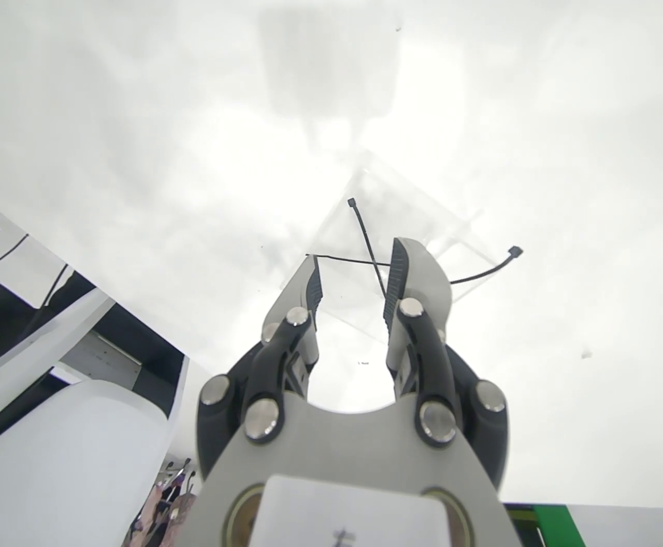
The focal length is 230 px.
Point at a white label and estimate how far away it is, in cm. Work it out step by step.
Location: (300, 512)
Edge pixels: (258, 510), (445, 510)
Apparent span = 445 - 258 = 187 px
Real span ~ 3.5 cm
Distance = focal length * real span / apparent span = 230 * 3.5 / 187 = 4.3 cm
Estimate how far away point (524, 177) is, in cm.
13.7
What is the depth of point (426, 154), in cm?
13.5
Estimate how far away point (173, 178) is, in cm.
16.0
